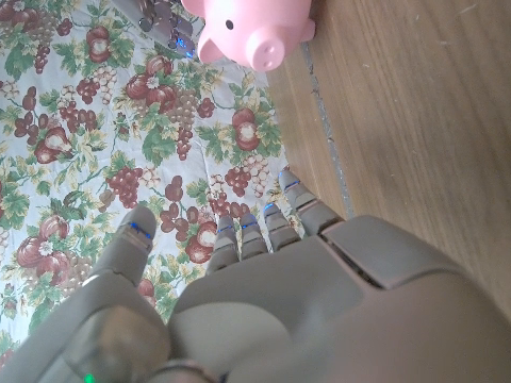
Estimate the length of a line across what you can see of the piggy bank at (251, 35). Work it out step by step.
Actual size ≈ 12.2 cm
Opposite edges: (200, 35), (313, 35)
Apparent size = 313 - 200 = 113 px
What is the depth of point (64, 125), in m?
0.568
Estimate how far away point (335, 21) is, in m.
0.217
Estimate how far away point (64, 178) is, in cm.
54.9
